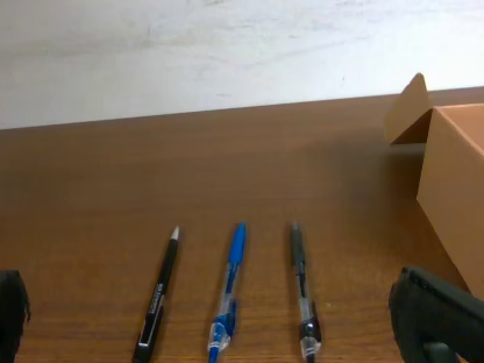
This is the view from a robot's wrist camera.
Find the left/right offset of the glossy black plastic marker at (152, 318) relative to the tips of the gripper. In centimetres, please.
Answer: Looks like 4.6 cm left.
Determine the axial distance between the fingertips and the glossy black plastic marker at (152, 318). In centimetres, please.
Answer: That'd be 13.1 cm.
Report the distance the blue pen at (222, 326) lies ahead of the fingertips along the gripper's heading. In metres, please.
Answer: Around 0.118 m forward.
